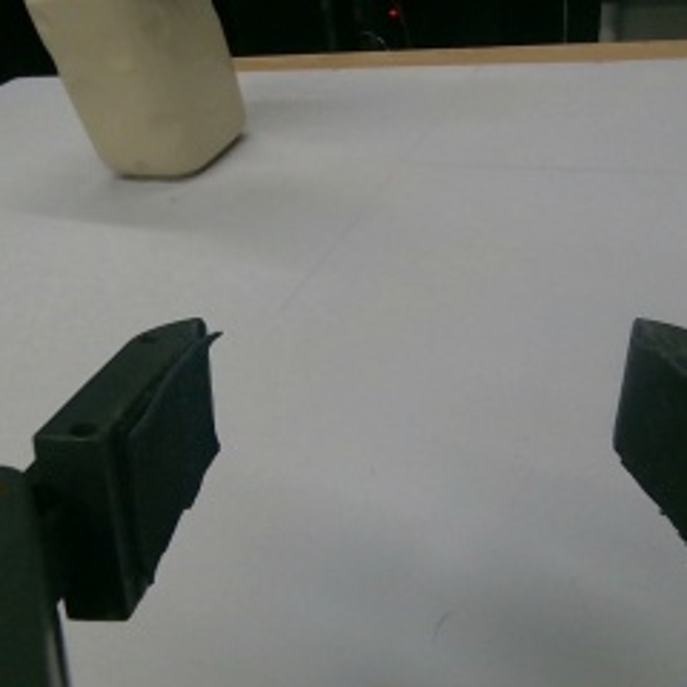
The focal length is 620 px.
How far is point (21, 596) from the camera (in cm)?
5.1
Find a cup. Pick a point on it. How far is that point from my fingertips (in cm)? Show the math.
Where the fingertips would meet: at (414, 379), depth: about 11.2 cm
Cup: at (147, 87), depth: about 33.9 cm
Forward = object depth - fingertip depth = 33.9 - 11.2 = 22.7 cm
Right of the fingertips: about -12.8 cm
Down from the fingertips: about -14.7 cm
Straight-line distance = sqrt(forward^2 + right^2 + down^2) = sqrt(22.7^2 + (-12.8)^2 + (-14.7)^2) = 29.9 cm
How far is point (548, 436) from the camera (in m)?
0.189
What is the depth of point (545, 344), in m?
0.219
